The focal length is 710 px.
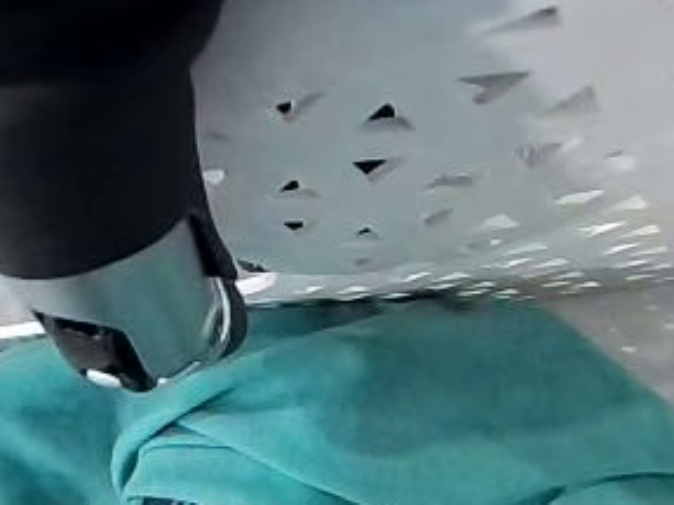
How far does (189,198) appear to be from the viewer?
6.9 centimetres

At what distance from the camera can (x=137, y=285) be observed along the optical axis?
0.075 metres

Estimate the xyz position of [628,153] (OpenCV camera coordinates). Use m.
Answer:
(0.036, -0.013, 0.093)

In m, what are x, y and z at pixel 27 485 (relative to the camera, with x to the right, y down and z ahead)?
(-0.073, 0.055, 0.164)

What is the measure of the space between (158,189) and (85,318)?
0.071ft

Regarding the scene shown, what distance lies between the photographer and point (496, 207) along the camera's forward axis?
10.9 cm

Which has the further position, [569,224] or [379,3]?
[569,224]

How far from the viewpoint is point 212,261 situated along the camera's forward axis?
82 millimetres

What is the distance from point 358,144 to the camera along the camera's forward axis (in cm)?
8.3

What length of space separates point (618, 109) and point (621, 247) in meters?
0.067

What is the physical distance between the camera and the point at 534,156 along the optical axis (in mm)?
92

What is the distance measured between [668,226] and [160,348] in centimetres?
8.9

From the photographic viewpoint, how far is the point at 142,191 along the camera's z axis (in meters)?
0.063

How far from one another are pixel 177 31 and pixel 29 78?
0.038 feet

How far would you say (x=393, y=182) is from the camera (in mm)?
95

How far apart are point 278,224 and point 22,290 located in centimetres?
4.3

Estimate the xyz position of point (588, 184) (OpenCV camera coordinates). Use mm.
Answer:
(34, -10, 102)

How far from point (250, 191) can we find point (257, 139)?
0.044 feet

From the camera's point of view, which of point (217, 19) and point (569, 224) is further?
point (569, 224)

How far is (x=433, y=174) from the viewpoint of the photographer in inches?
3.68
